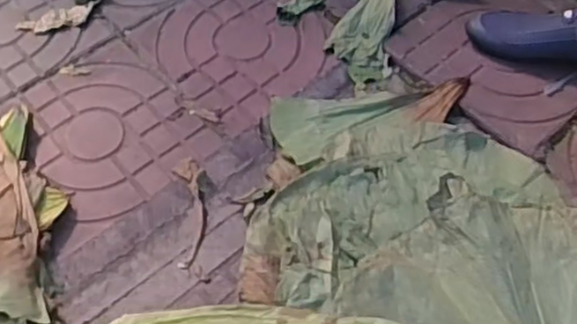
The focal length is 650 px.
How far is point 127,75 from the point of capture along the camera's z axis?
1043mm

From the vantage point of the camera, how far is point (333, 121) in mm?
1028

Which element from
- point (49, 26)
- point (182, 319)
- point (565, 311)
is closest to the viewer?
point (182, 319)

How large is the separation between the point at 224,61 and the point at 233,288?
15.46 inches

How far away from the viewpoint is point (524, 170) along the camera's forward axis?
0.989 metres

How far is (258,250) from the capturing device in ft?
2.862

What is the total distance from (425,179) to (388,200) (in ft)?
0.259

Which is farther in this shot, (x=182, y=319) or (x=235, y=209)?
(x=235, y=209)

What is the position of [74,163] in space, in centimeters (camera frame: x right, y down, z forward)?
(-31.9, 0.2, 94.5)

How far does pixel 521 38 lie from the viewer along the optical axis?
1.066 m

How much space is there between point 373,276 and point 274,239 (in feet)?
0.434

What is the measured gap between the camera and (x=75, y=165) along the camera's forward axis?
943 mm

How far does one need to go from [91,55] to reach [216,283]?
17.68 inches

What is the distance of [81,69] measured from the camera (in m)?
1.042

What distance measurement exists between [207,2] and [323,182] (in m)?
0.427

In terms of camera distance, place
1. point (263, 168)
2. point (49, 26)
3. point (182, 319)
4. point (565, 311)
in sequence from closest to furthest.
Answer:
point (182, 319) → point (565, 311) → point (263, 168) → point (49, 26)

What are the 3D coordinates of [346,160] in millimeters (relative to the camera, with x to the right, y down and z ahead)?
(79, -5, 941)

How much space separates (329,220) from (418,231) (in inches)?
4.76

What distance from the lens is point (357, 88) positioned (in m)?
1.064

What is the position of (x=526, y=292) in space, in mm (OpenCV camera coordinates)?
(286, 154, 857)

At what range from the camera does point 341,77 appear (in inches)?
42.12

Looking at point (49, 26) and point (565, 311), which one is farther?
point (49, 26)
